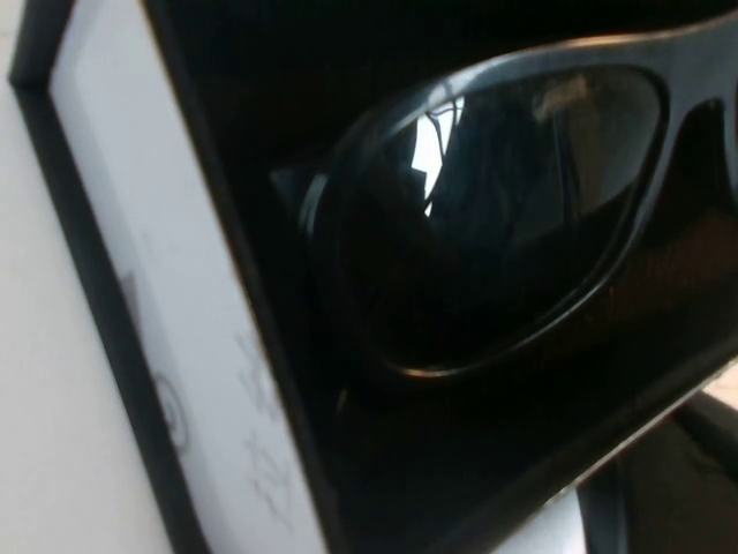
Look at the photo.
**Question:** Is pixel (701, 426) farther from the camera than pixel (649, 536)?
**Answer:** yes

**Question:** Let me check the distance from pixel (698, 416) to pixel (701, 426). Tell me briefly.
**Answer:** That's roughly 0.1 inches.

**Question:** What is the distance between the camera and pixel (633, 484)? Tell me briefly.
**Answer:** I'd estimate 3.0 inches.

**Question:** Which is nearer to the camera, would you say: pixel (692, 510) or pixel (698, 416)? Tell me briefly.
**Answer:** Pixel (692, 510) is closer to the camera.

